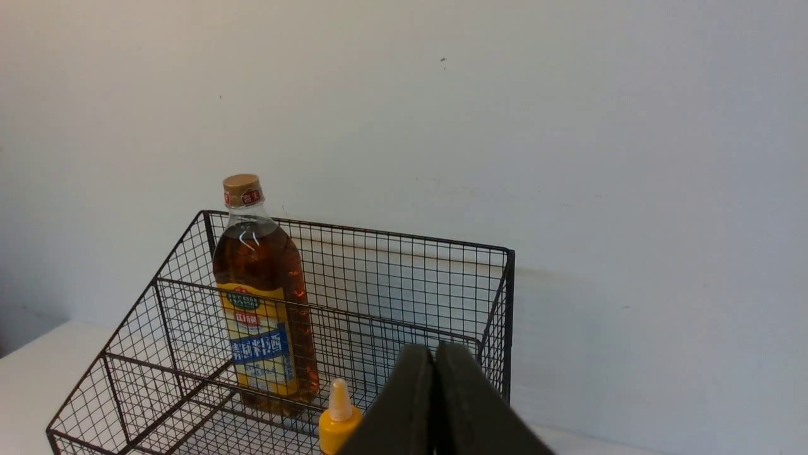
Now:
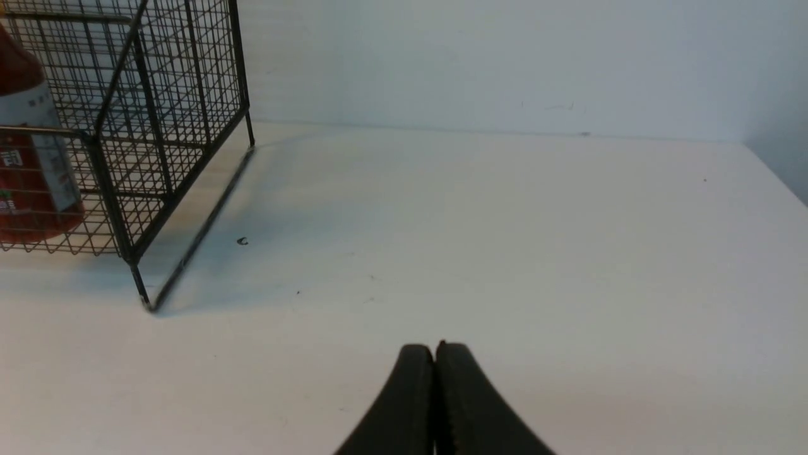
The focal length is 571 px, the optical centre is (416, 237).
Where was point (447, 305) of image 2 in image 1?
out of view
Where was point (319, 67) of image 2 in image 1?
[581, 384]
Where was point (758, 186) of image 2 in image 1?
out of view
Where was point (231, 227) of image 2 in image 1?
out of view
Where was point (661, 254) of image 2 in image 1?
out of view
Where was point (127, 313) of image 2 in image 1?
out of view
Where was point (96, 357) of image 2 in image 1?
out of view
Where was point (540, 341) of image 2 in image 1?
out of view
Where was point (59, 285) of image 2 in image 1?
out of view
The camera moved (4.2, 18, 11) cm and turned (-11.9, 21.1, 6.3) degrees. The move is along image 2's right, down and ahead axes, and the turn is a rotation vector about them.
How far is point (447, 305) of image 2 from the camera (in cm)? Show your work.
Match in image 1: out of view, so can't triangulate
Estimated depth ≈ 37.1 cm
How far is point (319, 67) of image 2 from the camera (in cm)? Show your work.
Match in image 1: (581, 384)
Lens distortion: small
With the camera's turn undone = (581, 384) rotated by (11.9, -21.1, -6.3) degrees = (372, 252)
Disparity in y = 252 − 67 = 185 px
Pixels from centre = 252 − 237 = 15 px
Depth = (focal length × move down − pixels from centre × move ahead) ÷ disparity = (571 × 18 − 15 × 11) ÷ 185 = (10278 − 165) ÷ 185 = 10113 ÷ 185 = 54.7 cm
